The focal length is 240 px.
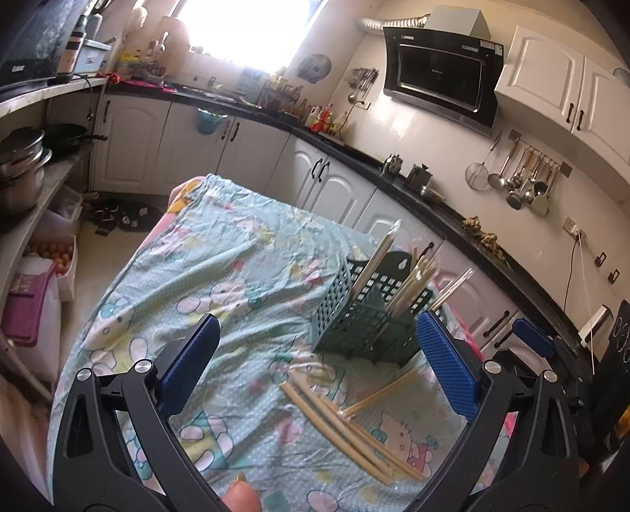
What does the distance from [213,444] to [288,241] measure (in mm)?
436

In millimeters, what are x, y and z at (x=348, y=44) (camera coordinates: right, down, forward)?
(320, -1964, 1676)

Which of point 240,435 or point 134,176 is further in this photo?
point 134,176

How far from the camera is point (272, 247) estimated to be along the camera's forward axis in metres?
0.50

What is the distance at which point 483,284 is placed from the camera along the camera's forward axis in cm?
69.3

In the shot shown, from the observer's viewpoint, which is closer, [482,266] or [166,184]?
[482,266]

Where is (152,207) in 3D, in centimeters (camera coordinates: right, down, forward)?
(-101.0, -27.2, 125.4)

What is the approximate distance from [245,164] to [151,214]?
2.278 ft

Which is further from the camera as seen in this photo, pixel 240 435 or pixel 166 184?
pixel 166 184

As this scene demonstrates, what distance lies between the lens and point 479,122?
101.1 centimetres

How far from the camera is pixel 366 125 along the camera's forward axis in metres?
1.73

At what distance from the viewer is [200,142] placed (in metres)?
1.22

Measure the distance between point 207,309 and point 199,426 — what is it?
16.1 centimetres

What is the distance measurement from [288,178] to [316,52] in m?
1.30

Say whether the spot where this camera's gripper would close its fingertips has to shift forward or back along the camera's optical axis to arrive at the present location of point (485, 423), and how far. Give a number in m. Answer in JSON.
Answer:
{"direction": "back", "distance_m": 0.090}

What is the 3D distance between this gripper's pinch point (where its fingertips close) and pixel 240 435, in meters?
0.18

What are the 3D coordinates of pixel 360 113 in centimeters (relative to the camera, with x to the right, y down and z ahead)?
(38.2, -114.4, 177.2)

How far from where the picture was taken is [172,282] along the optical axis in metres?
0.29

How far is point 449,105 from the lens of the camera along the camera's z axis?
112.9 cm

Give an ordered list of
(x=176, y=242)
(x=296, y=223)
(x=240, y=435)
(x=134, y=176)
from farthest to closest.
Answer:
(x=134, y=176) → (x=296, y=223) → (x=176, y=242) → (x=240, y=435)

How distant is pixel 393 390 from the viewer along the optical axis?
313mm

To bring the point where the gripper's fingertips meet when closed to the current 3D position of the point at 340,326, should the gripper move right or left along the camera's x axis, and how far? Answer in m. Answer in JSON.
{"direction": "right", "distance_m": 0.033}

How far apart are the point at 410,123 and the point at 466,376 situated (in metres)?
1.79

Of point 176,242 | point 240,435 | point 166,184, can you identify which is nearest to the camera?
point 240,435

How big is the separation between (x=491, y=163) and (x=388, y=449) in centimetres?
145.9

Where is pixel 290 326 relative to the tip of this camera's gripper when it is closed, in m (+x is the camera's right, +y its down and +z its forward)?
(-0.035, 0.076, 0.213)

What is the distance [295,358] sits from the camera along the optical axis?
0.985 ft
